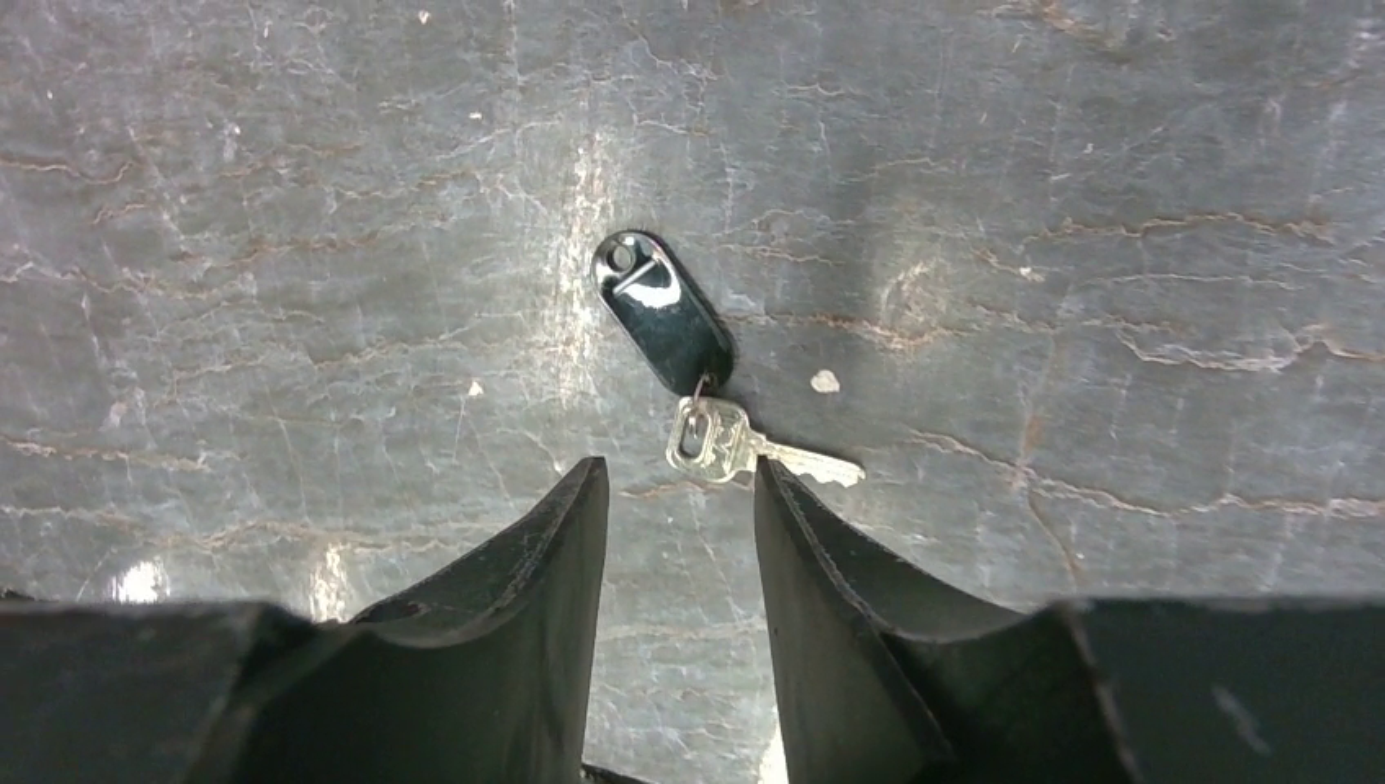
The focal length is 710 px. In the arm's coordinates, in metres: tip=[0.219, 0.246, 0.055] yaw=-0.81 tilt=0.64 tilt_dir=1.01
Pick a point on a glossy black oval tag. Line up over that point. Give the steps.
Glossy black oval tag: pixel (647, 289)
Spot straight below the gripper: (710, 417)
Offset right in the image ≈ -0.016 m
Offset up in the image ≈ 0.034 m
Image right, in the arm's axes = (cos(yaw), sin(yaw)) = (cos(-0.81), sin(-0.81)) = (0.689, -0.724)
Image up, in the arm's axes = (-sin(yaw), cos(yaw)) = (0.724, 0.689)
Move = offset right × image right + offset up × image up = -0.016 × (0.689, -0.724) + 0.034 × (0.724, 0.689) = (0.014, 0.035) m
New position = tip + move = (0.219, 0.246) + (0.014, 0.035) = (0.233, 0.281) m
Distance to move = √(0.014² + 0.035²) = 0.038 m
Already lined up (within 0.02 m)? 0.038 ≥ 0.02, so no
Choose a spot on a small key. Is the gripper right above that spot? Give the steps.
Small key: pixel (714, 441)
Spot straight below the gripper: (710, 417)
Offset right in the image ≈ 0.001 m
Offset up in the image ≈ -0.008 m
Image right, in the arm's axes = (cos(yaw), sin(yaw)) = (cos(-0.81), sin(-0.81)) = (0.689, -0.724)
Image up, in the arm's axes = (-sin(yaw), cos(yaw)) = (0.724, 0.689)
Move = offset right × image right + offset up × image up = 0.001 × (0.689, -0.724) + (-0.008) × (0.724, 0.689) = (-0.005, -0.006) m
New position = tip + move = (0.219, 0.246) + (-0.005, -0.006) = (0.214, 0.240) m
Distance to move = √((-0.005)² + (-0.006)²) = 0.008 m
Lined up (within 0.02 m)? 0.008 < 0.02, so yes
